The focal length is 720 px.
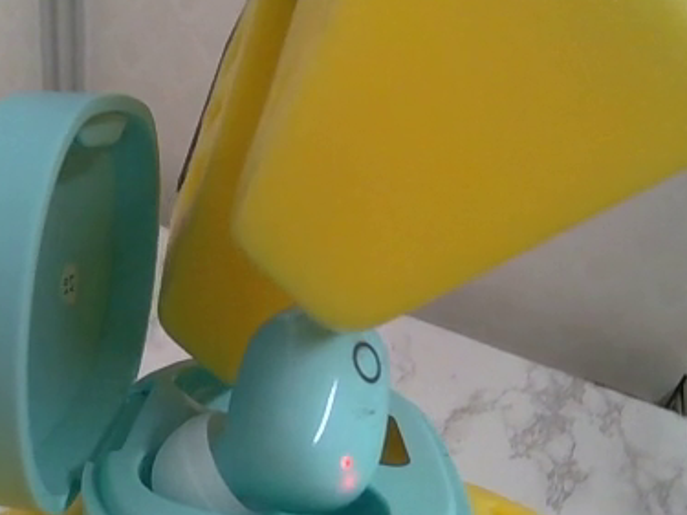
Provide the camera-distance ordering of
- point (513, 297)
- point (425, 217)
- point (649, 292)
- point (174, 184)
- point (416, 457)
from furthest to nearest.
point (174, 184)
point (513, 297)
point (649, 292)
point (416, 457)
point (425, 217)

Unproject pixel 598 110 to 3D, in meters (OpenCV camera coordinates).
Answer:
(0.017, -0.010, 0.051)

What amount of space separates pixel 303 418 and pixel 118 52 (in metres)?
0.81

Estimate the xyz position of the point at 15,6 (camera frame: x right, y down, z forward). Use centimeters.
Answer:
(-33.9, -26.0, 72.3)

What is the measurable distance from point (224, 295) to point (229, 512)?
0.080ft

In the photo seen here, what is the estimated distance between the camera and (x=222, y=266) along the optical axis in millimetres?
79

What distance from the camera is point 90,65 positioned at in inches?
31.83

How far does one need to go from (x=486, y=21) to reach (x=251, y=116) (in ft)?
0.14

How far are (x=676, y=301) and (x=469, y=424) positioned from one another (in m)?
0.25

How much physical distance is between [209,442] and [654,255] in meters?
0.69

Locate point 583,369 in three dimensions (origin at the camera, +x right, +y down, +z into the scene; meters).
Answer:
(0.246, 0.117, 0.758)

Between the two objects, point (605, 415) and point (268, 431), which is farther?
point (605, 415)

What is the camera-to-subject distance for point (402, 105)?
0.05 metres

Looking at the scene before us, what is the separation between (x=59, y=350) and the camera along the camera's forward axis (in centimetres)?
7.5

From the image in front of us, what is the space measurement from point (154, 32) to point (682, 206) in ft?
1.79

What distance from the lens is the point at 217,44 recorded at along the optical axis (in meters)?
0.75

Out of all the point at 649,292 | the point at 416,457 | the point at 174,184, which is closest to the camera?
the point at 416,457

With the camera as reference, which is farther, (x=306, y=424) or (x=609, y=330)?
(x=609, y=330)

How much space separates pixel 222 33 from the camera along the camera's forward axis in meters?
0.74

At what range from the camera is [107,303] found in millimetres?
90

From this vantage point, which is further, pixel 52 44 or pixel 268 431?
pixel 52 44

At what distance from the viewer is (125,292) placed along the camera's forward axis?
0.310ft

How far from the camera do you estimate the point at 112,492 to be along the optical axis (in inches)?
2.47
